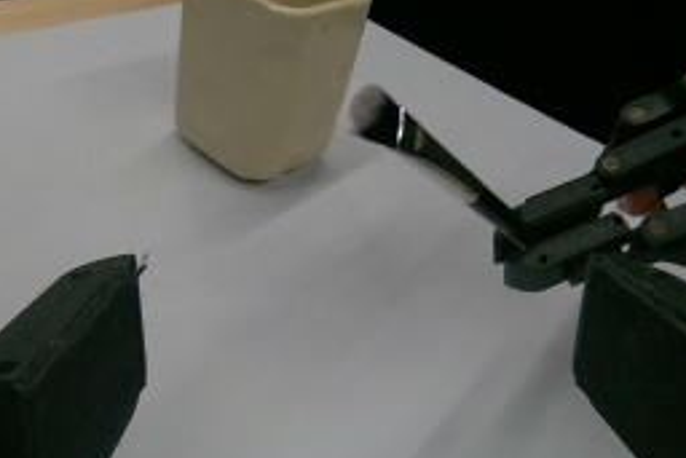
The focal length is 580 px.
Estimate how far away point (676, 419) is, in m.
0.07
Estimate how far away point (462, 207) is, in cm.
38.0
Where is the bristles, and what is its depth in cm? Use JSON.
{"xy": [376, 111], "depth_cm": 11.9}
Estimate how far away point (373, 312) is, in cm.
29.5
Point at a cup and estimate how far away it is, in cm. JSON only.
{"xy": [269, 60], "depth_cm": 28.8}
